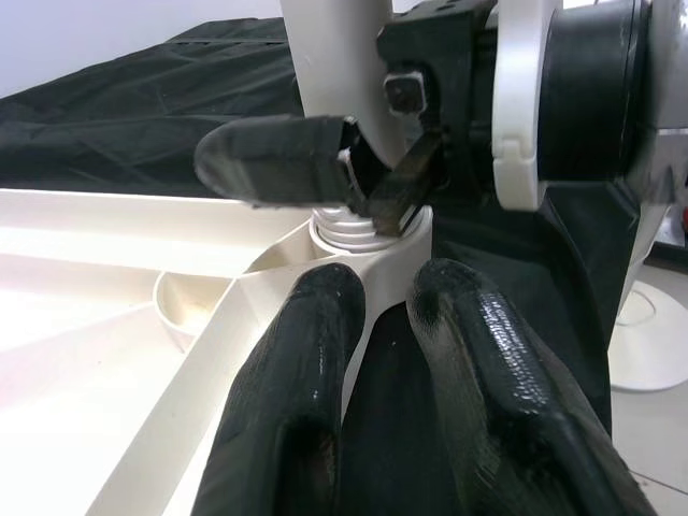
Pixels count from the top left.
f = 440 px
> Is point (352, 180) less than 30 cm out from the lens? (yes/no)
Yes
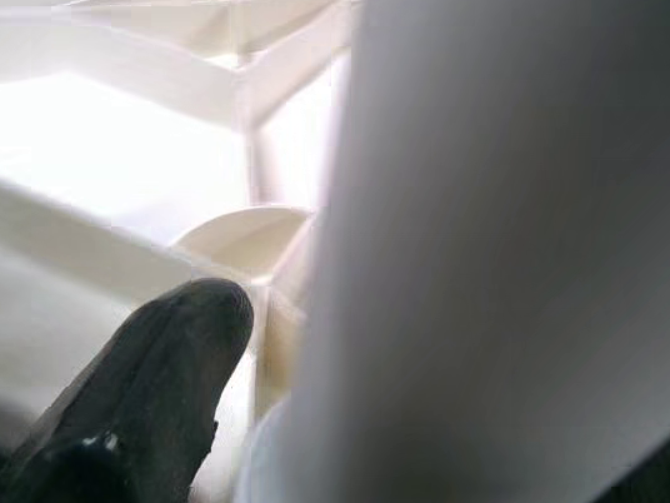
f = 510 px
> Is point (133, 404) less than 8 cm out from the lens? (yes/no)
Yes
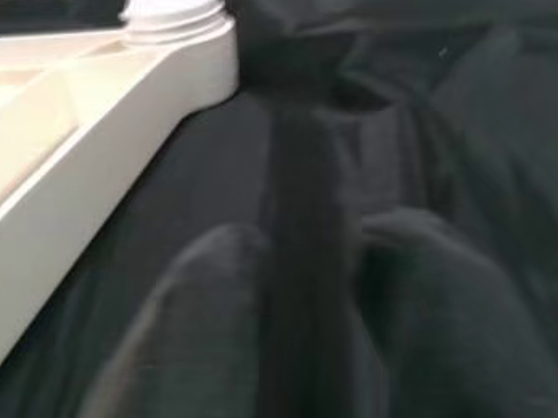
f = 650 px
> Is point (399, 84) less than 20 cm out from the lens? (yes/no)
No
